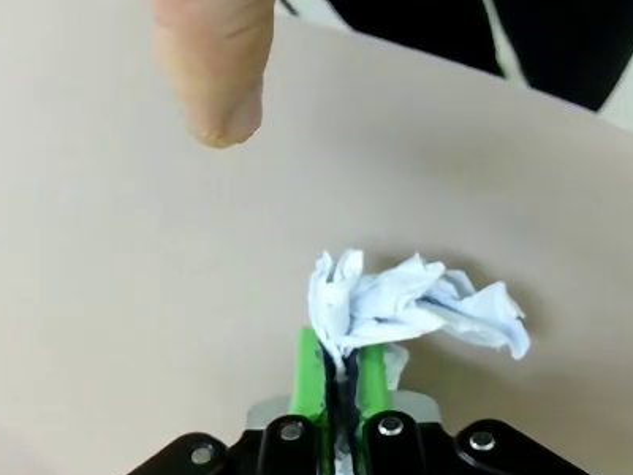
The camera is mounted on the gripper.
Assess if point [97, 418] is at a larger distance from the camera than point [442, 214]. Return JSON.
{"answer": true}
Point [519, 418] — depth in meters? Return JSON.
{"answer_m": 0.159}
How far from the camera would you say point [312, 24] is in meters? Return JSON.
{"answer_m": 0.189}
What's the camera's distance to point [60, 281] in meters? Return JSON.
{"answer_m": 0.219}
